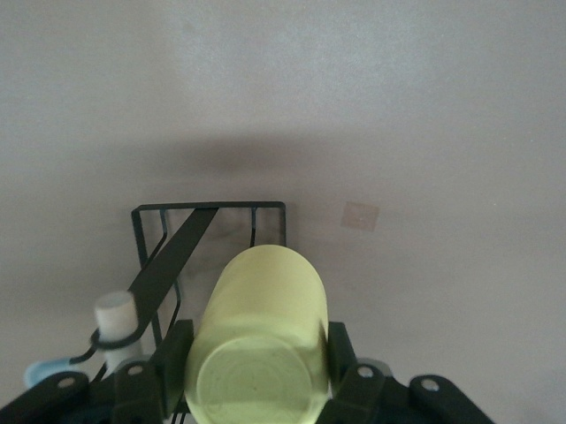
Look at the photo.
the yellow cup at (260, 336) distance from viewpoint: 5.0 inches
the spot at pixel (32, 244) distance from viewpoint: 12.2 inches
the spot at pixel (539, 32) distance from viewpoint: 9.9 inches
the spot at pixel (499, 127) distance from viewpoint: 10.7 inches
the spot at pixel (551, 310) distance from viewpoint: 12.7 inches
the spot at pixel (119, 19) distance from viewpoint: 9.9 inches
